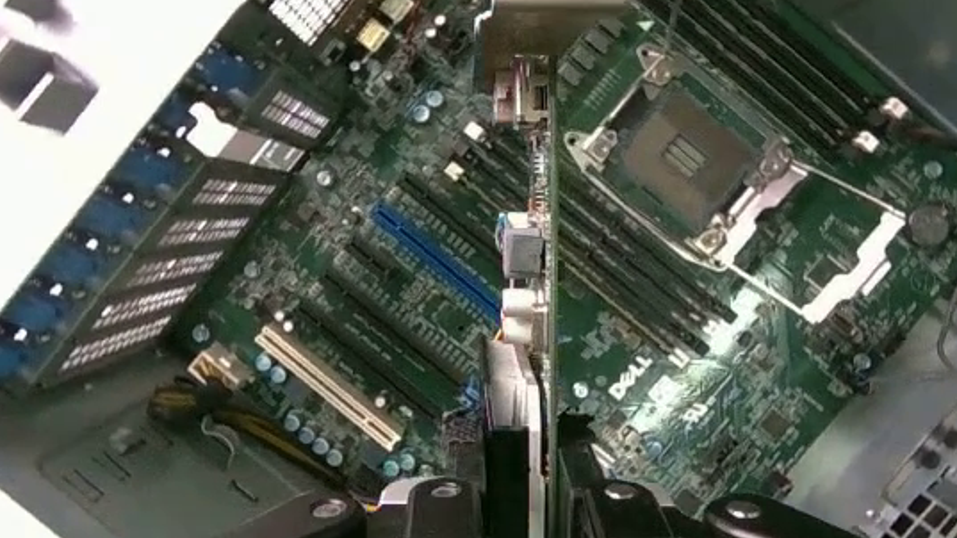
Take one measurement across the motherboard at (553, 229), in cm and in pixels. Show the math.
Actual size ≈ 29.8 cm
Endpoints: (337, 51), (812, 442)
Size in pixels = √((812 - 337)² + (442 - 51)²) = 615 px
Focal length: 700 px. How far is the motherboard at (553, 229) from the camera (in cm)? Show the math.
Distance = focal length · actual size / size in pixels = 700 · 29.8 / 615 = 33.9 cm
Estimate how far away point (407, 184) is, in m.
0.333
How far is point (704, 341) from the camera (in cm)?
34.1
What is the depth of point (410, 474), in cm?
34.4
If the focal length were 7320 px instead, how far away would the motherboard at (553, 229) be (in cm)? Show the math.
Distance = focal length · actual size / size in pixels = 7320 · 29.8 / 615 = 354.7 cm
